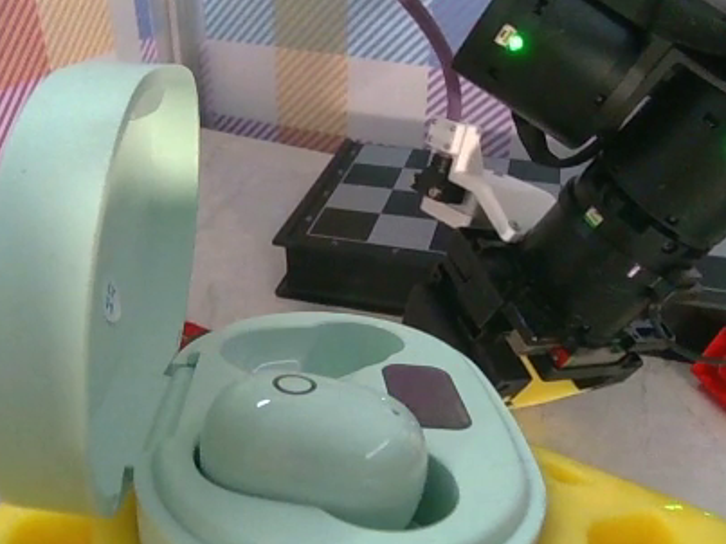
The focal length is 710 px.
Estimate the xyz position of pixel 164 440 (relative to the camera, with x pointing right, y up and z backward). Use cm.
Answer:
(-1.9, -1.6, -6.7)

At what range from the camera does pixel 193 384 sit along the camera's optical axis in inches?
3.16

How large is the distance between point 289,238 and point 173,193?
36.6cm

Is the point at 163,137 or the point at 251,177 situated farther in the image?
the point at 251,177

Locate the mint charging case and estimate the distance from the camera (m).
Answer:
(344, 526), 0.056 m

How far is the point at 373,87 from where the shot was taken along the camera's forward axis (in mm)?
715

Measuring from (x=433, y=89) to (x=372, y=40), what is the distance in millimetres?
78

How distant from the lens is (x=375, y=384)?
3.28 inches

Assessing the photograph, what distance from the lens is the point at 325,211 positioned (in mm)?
489

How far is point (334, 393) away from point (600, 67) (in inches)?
8.11

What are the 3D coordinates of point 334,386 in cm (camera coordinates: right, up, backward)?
(-0.3, -1.1, -6.9)

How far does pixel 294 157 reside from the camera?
2.210 ft

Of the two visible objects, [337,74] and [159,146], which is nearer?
[159,146]

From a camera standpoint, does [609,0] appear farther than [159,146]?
Yes

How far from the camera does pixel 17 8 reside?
1.950 ft

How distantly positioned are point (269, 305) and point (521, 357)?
21.1cm

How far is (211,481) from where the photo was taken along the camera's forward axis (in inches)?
2.45

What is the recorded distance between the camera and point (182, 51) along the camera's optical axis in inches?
30.08
